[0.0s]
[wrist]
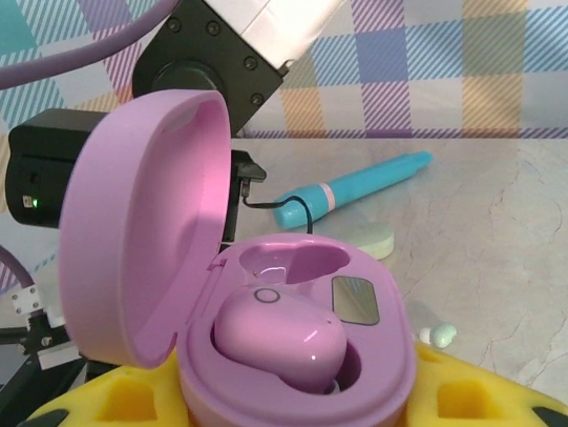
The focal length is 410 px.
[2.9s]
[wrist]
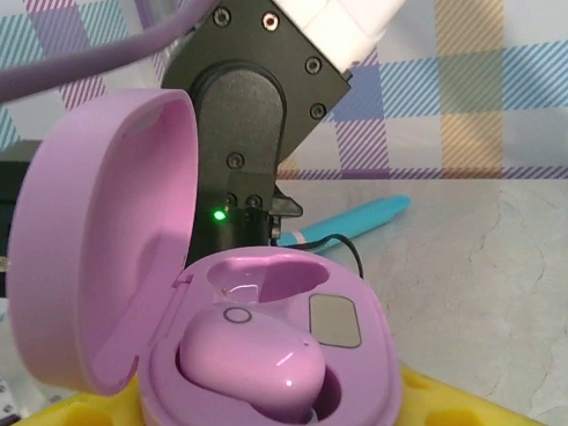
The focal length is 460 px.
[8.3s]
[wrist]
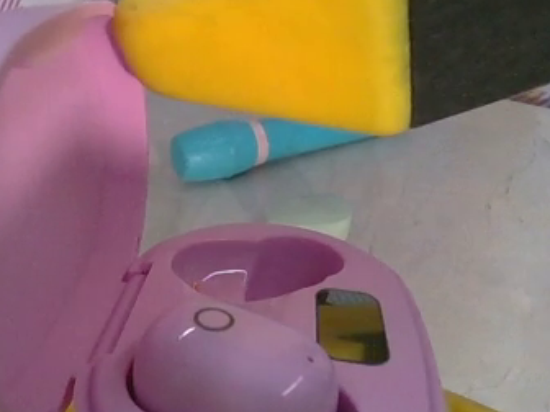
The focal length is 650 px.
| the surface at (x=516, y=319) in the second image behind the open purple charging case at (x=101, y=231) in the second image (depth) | 0.323 m |
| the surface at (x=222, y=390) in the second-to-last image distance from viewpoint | 0.061 m |
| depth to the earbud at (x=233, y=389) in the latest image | 0.059 m |
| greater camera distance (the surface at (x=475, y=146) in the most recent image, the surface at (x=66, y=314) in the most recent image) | the surface at (x=475, y=146) in the most recent image |
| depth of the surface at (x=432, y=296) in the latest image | 0.405 m |
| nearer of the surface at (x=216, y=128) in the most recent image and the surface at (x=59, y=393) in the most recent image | the surface at (x=59, y=393) in the most recent image |
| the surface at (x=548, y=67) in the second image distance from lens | 0.626 m |
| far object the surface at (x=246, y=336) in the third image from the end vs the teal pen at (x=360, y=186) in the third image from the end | the teal pen at (x=360, y=186) in the third image from the end |
